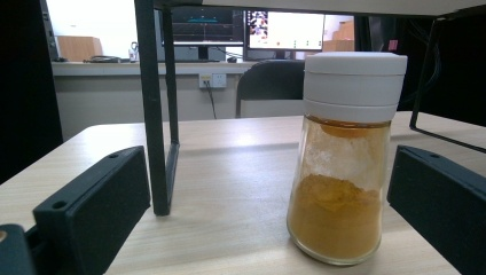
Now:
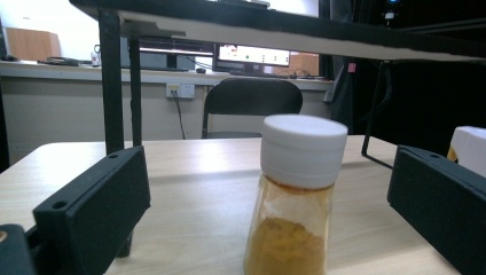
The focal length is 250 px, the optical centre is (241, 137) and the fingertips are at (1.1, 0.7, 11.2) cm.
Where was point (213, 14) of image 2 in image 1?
out of view
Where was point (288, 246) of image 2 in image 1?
[337, 199]
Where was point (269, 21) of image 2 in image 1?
out of view
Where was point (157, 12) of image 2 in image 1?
out of view
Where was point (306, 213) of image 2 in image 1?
[355, 163]
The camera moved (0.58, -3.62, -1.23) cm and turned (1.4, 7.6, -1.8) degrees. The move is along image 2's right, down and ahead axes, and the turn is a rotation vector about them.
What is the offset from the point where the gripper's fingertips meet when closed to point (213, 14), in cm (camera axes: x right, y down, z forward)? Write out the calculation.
Same point in image 1: out of view, so can't triangulate
Depth ≈ 19.2 cm
Right of the camera = (x − centre x) × depth / focal length = (213 − 241) × 19.2 / 250 = -2.2 cm
Down from the camera = (y − centre y) × depth / focal length = (14 − 137) × 19.2 / 250 = -9.4 cm
From the fingertips = (right, down, depth) − fingertips = (-2.2, -9.4, 19.2) − (1.1, 0.7, 11.2) = (-3.3, -10.1, 8.0) cm
Would closing now pinch that exact spot? no
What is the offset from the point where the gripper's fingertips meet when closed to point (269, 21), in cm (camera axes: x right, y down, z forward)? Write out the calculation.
Same point in image 1: out of view, so can't triangulate
Depth ≈ 20.6 cm
Right of the camera = (x − centre x) × depth / focal length = (269 − 241) × 20.6 / 250 = 2.3 cm
Down from the camera = (y − centre y) × depth / focal length = (21 − 137) × 20.6 / 250 = -9.6 cm
From the fingertips = (right, down, depth) − fingertips = (2.3, -9.6, 20.6) − (1.1, 0.7, 11.2) = (1.2, -10.3, 9.4) cm
Would closing now pinch that exact spot? no
